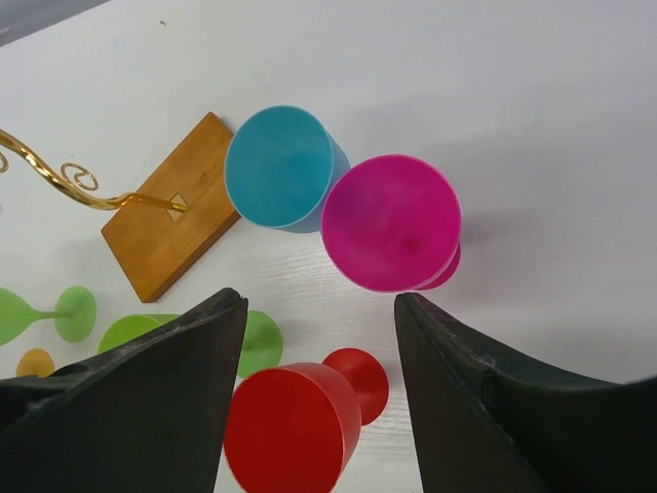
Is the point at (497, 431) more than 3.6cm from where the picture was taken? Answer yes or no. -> Yes.
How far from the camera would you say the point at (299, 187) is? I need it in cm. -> 33.8cm.
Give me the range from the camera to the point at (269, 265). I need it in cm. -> 44.7cm.
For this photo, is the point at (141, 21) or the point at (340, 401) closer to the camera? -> The point at (340, 401).
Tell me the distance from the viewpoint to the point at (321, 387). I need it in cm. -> 24.3cm.
